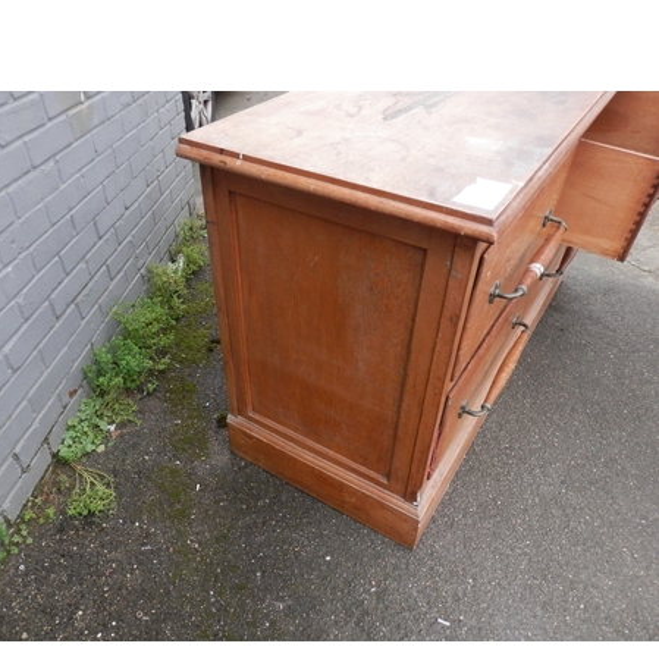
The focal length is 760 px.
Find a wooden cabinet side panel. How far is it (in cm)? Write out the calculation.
Position in the image: (338, 328)
Opposite edges: (261, 184), (414, 474)
Apparent span = sqrt((414 - 261)**2 + (474 - 184)**2) = 328 px
True span ~ 55.7 cm
Distance from the camera = focal length * true span / apparent span = 760 * 55.7 / 328 = 129.1 cm
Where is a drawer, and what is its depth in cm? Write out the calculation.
Position in the image: (493, 361)
Opposite edges: (429, 473), (564, 247)
Apparent span = sqrt((564 - 429)**2 + (473 - 247)**2) = 263 px
True span ~ 54.1 cm
Distance from the camera = focal length * true span / apparent span = 760 * 54.1 / 263 = 156.3 cm
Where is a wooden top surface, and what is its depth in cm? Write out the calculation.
Position in the image: (407, 143)
Opposite edges: (181, 143), (574, 143)
Apparent span = 574 - 181 = 393 px
True span ~ 62.4 cm
Distance from the camera = focal length * true span / apparent span = 760 * 62.4 / 393 = 120.7 cm
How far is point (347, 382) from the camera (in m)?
1.35
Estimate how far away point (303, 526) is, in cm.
156.0
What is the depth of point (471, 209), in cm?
102.9
